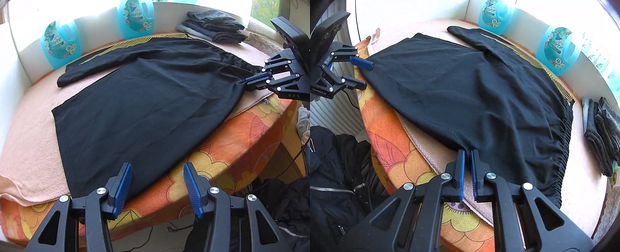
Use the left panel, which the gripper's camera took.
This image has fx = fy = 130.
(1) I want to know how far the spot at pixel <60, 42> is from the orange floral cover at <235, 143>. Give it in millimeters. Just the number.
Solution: 606
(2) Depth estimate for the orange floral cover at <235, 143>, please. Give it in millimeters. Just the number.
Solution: 138
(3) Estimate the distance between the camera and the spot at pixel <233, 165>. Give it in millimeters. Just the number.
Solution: 125
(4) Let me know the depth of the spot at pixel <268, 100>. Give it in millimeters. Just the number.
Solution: 189
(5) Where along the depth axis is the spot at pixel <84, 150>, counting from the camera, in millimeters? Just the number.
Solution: 140
